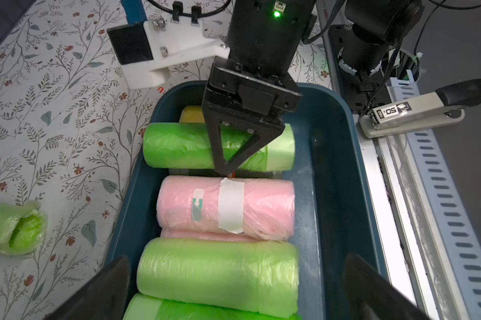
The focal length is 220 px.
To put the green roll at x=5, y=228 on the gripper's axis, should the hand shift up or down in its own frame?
down
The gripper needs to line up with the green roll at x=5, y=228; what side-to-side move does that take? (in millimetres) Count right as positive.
-259
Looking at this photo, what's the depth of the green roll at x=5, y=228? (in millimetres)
246
